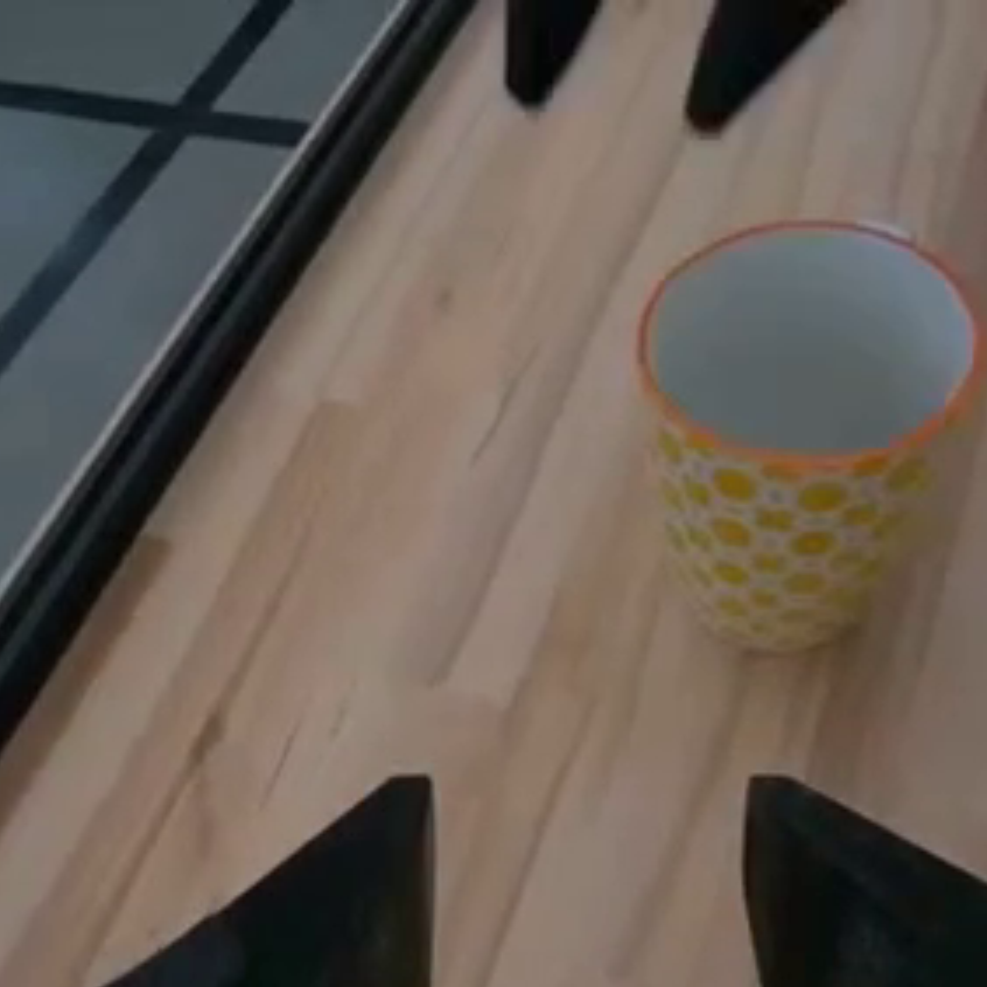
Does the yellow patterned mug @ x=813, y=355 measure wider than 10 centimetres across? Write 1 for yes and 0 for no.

0

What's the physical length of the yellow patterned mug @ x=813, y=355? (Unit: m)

roughly 0.115 metres

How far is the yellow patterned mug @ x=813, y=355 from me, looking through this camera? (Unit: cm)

roughly 32.3 centimetres

